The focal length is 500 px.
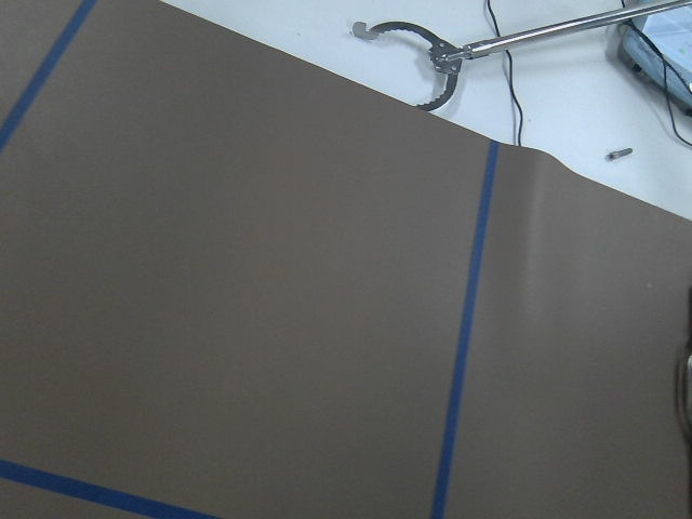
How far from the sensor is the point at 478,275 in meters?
0.46

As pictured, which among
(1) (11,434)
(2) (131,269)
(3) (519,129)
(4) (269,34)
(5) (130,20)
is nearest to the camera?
(1) (11,434)

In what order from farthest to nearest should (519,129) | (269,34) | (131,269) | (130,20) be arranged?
1. (519,129)
2. (269,34)
3. (130,20)
4. (131,269)

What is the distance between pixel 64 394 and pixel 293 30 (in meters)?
0.49

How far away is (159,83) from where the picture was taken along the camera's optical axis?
43.6cm

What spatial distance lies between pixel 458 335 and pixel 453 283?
0.153 feet

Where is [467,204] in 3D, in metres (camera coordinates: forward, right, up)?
(0.480, 0.115, 0.055)

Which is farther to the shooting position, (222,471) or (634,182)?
(634,182)

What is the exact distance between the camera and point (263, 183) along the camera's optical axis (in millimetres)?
432

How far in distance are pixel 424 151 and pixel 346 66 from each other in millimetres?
211

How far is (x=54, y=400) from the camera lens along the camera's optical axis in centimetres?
34.1

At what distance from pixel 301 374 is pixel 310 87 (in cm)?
26.7

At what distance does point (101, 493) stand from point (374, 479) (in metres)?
0.19

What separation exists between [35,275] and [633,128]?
2.509 ft

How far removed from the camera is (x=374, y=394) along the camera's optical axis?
39.9 cm

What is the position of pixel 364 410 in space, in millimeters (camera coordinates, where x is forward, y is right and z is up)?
(392, 14, -115)

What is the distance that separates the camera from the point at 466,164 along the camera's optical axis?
0.49 m

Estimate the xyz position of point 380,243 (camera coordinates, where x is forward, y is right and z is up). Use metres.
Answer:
(0.443, 0.030, 0.016)

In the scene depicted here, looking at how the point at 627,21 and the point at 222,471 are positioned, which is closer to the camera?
the point at 222,471

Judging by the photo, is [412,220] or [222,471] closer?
[222,471]

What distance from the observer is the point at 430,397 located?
1.344 ft

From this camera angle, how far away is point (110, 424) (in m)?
0.34

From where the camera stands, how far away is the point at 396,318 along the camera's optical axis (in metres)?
0.42
